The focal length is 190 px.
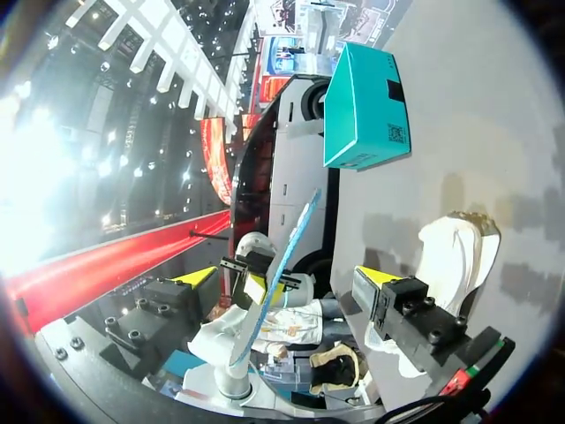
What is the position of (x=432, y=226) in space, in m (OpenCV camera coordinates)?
(0.162, 0.026, 0.161)

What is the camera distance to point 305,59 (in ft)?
15.91

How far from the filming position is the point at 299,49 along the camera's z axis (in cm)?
490.3

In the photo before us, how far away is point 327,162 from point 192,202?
5954 millimetres

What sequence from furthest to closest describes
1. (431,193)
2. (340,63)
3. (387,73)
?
(340,63), (387,73), (431,193)

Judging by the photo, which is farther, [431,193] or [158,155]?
[158,155]

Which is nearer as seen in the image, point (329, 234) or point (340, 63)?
point (340, 63)

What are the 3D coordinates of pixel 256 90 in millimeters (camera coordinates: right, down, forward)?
(-1070, -4011, 5739)

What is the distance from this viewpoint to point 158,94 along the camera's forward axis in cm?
386.2

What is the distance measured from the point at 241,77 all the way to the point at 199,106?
1.87 meters

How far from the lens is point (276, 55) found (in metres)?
5.39

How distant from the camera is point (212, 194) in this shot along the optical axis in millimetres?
5766

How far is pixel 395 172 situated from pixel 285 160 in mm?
2335

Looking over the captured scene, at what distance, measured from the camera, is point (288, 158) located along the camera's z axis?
267.3 cm

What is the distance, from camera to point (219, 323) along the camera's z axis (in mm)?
495

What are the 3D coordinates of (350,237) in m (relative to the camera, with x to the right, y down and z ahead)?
(0.273, 0.144, 0.766)

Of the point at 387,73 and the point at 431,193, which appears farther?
the point at 387,73

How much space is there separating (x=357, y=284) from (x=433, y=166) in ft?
1.02

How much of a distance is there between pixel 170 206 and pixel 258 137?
413.4 cm

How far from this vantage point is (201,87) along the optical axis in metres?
5.27

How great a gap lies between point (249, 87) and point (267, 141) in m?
4.57

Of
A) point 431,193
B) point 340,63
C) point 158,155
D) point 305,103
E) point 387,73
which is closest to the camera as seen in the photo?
point 431,193

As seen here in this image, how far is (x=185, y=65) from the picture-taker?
424.0cm
